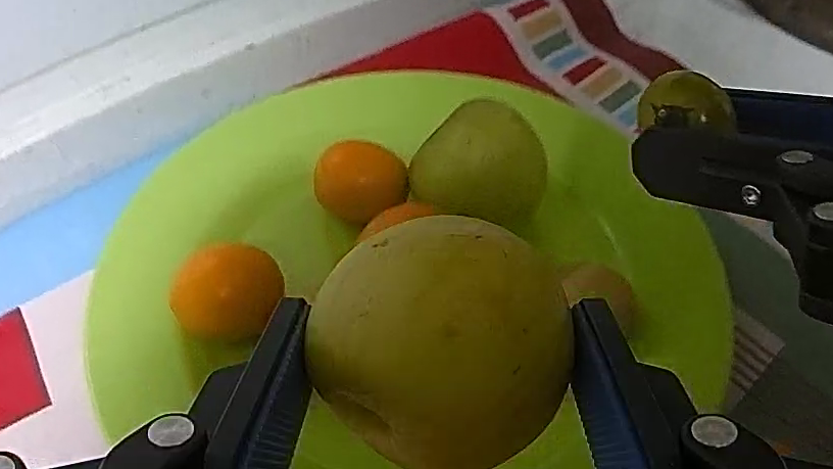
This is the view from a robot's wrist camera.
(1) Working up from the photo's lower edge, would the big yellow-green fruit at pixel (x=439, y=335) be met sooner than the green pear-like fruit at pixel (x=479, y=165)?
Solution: yes
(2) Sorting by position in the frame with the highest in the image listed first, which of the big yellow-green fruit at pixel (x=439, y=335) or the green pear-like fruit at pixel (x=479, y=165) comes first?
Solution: the green pear-like fruit
